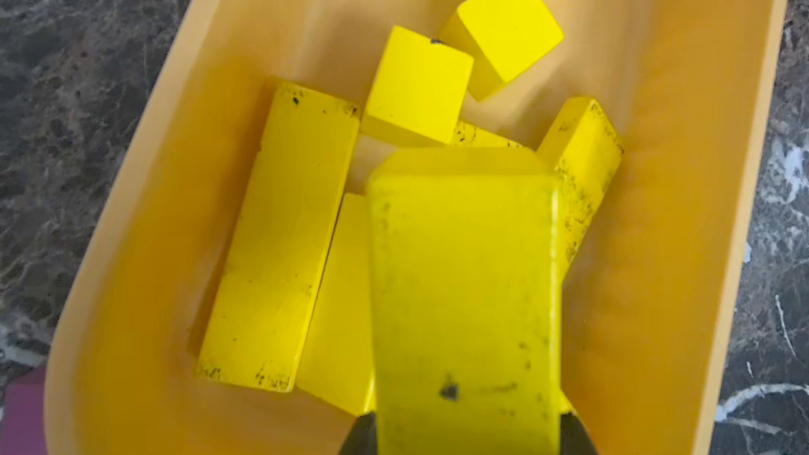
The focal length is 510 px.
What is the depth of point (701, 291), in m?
0.15
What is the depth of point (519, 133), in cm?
20.5
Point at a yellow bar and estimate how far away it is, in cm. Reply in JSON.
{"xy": [253, 340], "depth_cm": 15.8}
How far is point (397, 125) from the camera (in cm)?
16.3
